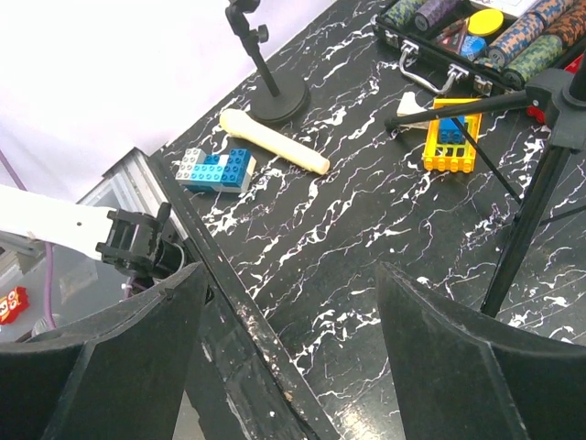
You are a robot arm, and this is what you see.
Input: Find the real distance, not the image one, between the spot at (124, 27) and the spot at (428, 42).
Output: Approx. 50.1 cm
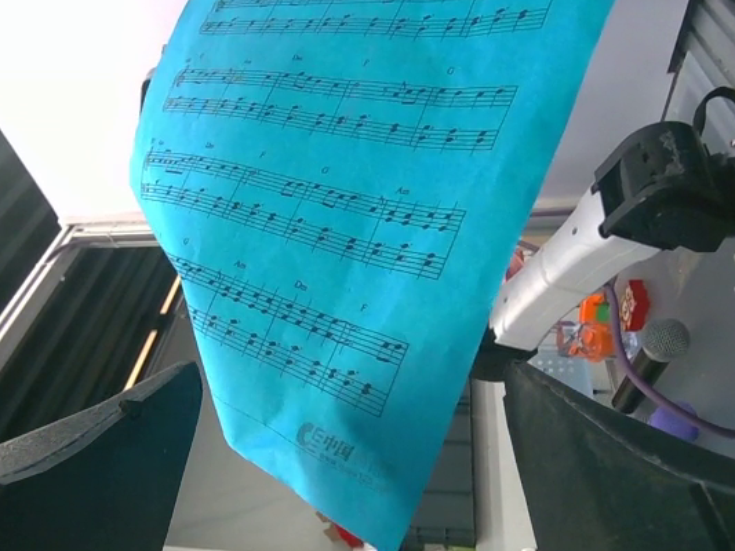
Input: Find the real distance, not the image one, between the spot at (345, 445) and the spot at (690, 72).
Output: Approx. 67.4 cm
